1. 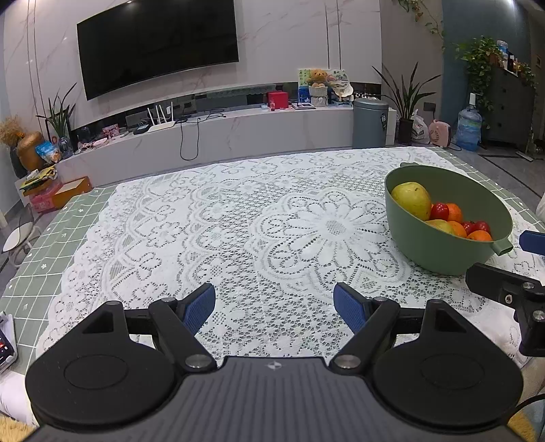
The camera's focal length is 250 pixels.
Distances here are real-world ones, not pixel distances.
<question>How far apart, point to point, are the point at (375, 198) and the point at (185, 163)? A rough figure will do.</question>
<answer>~1.6 m</answer>
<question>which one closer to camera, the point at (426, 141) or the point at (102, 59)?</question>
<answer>The point at (102, 59), it seems.</answer>
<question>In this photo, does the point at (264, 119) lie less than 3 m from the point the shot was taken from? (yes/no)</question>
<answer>Yes</answer>
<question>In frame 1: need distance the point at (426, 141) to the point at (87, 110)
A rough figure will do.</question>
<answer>Looks like 2.9 m.</answer>
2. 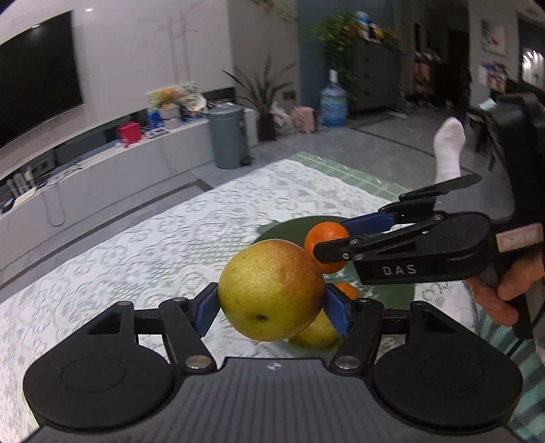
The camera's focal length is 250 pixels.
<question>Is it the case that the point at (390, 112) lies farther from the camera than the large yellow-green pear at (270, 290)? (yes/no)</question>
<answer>Yes</answer>
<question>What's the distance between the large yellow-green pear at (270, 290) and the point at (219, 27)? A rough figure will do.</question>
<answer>Estimated: 2.2 m.</answer>
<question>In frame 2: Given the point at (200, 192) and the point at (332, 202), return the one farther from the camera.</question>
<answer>The point at (200, 192) sits farther back.</answer>
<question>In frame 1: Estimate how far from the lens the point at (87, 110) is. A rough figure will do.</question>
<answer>1.5 m from the camera.</answer>
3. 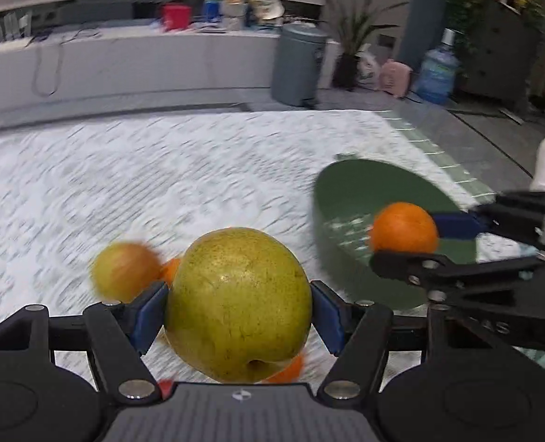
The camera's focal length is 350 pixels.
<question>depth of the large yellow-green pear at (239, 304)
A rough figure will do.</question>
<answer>The large yellow-green pear at (239, 304) sits about 0.1 m away.</answer>
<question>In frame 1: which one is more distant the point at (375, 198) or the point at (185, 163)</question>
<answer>Probably the point at (185, 163).</answer>
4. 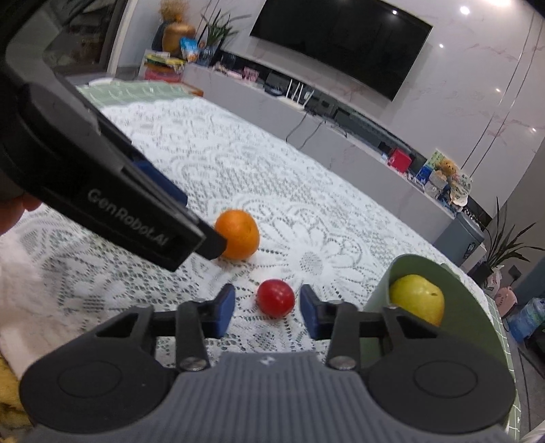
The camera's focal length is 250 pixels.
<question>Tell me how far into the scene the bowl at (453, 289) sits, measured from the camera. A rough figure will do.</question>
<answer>It's about 0.2 m away.</answer>
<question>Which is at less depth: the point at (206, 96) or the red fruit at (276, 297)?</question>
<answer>Looks like the red fruit at (276, 297).</answer>
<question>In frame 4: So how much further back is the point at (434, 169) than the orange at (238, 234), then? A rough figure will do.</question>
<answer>1.3 m, approximately.</answer>
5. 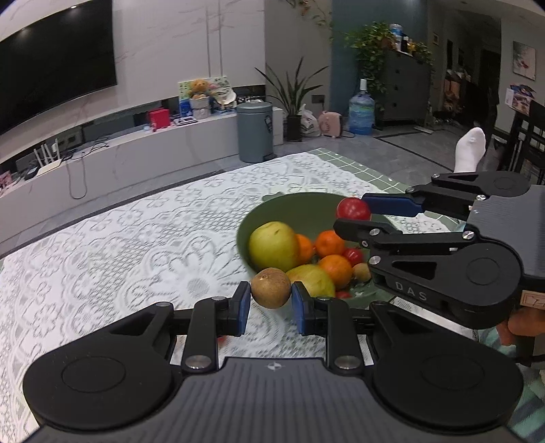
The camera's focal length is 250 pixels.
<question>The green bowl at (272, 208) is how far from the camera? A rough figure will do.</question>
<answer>The camera is 0.4 m from the green bowl at (272, 208).</answer>
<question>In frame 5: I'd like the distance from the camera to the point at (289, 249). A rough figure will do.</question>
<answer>Approximately 0.3 m.</answer>
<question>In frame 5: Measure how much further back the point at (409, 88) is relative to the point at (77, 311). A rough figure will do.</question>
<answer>The point at (409, 88) sits 2.2 m further back.</answer>
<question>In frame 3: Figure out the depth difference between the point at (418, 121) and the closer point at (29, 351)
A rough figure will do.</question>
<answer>The gap is 1.9 m.</answer>
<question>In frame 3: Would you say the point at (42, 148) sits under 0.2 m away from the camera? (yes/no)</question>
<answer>No</answer>
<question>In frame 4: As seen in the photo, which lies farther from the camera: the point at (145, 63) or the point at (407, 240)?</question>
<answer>It's the point at (145, 63).</answer>
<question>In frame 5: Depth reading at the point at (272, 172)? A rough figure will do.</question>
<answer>Around 0.6 m.</answer>
